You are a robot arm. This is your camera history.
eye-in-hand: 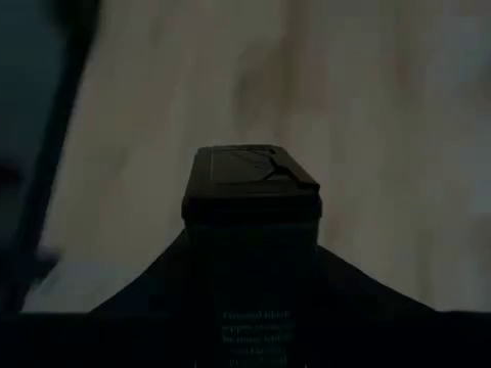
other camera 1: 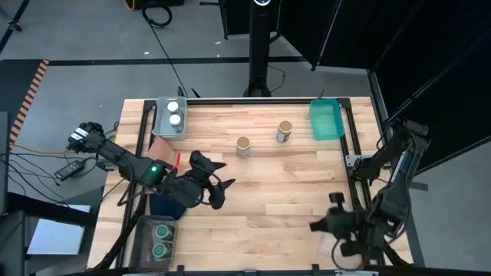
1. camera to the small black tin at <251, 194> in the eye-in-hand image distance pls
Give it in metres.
0.074
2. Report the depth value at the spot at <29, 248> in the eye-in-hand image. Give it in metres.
0.253
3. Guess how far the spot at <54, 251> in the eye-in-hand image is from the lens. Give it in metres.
0.257
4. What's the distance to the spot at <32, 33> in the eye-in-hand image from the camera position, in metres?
0.305
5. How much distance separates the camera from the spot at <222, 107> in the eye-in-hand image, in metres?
0.316
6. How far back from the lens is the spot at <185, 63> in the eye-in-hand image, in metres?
0.324
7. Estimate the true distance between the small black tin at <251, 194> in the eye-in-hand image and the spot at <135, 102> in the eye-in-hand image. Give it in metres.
0.265
